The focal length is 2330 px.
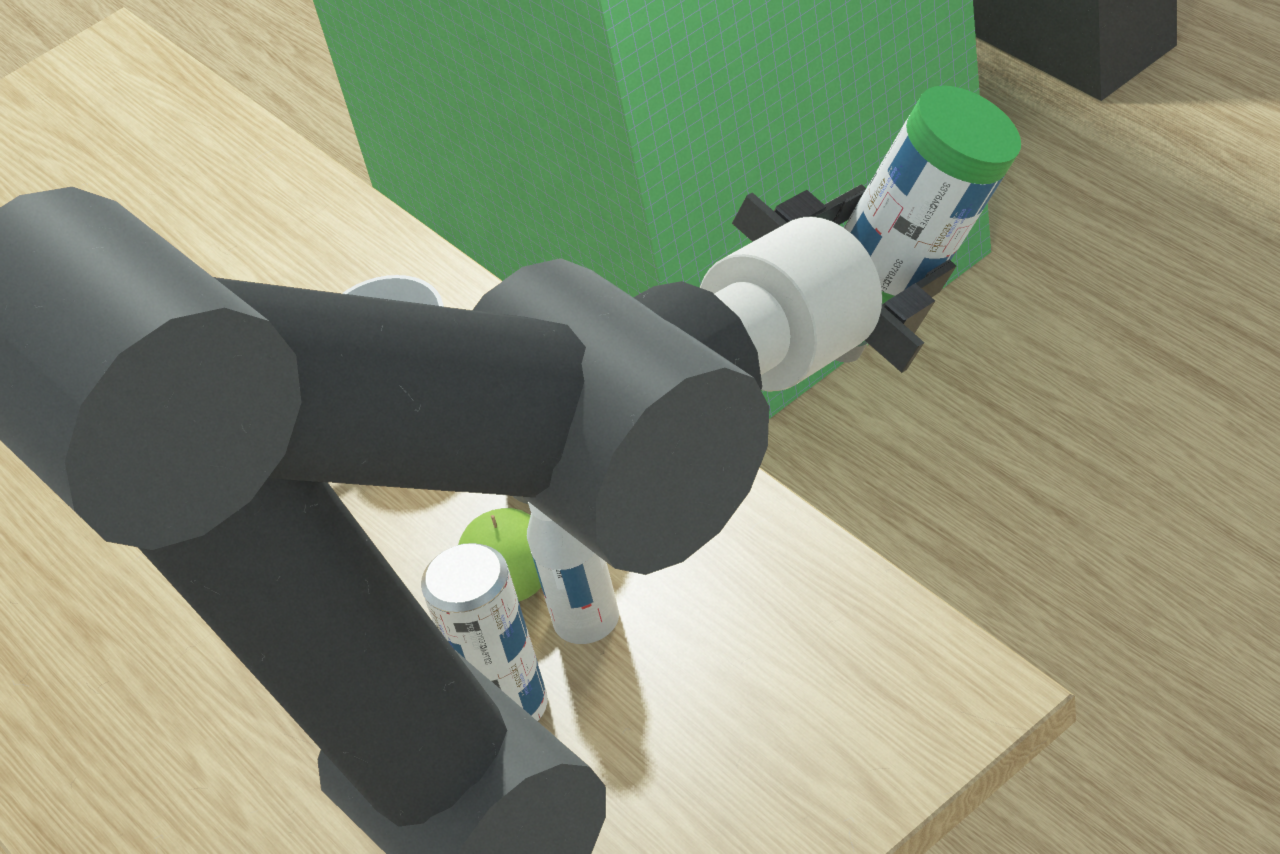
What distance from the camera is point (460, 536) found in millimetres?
1592

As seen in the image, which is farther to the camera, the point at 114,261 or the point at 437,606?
the point at 437,606

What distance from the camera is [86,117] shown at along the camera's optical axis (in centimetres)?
200.2

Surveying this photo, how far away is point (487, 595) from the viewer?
137.4 centimetres

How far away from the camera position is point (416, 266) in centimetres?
179.5

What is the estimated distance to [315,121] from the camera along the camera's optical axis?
325.7cm

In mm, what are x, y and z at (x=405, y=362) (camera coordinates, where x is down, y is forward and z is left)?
(-27, 957, 96)

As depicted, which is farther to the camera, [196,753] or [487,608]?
[196,753]

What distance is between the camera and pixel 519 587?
1511 millimetres

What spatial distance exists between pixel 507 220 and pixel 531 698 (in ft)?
4.30

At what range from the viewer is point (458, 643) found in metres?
1.40

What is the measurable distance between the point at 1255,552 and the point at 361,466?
1.69m

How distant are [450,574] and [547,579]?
9.8 cm

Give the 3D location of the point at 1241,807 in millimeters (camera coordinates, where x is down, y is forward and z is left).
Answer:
(368, 2252, -582)

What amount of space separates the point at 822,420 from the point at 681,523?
1.67 meters

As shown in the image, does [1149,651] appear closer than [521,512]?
No

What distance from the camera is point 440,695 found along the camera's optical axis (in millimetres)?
1105
